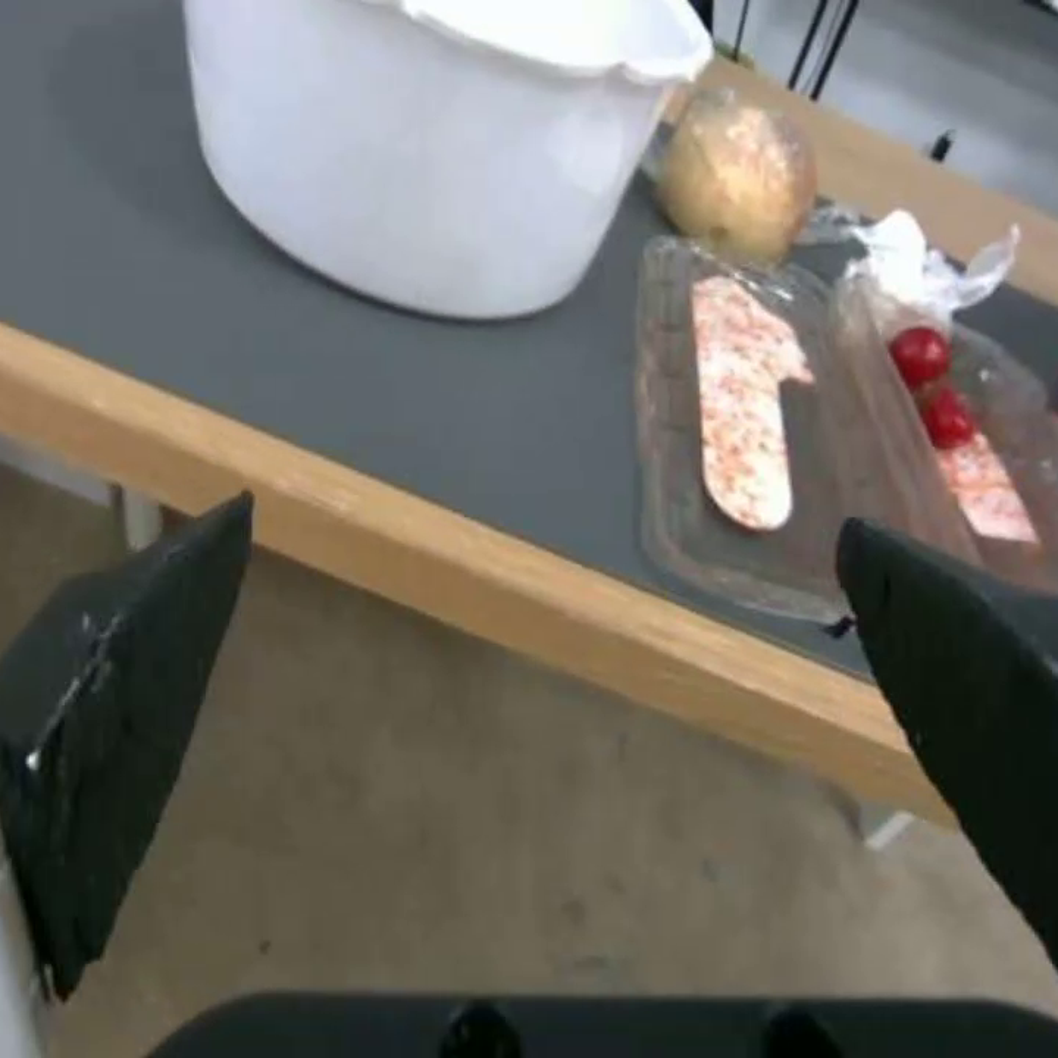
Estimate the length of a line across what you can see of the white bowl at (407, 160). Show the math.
Physical span ≈ 18.1 cm
Edges: (204, 160), (641, 160)
Span in pixels = 641 − 204 = 437 px
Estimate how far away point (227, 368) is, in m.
0.240
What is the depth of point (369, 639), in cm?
117.0
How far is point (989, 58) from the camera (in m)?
2.694
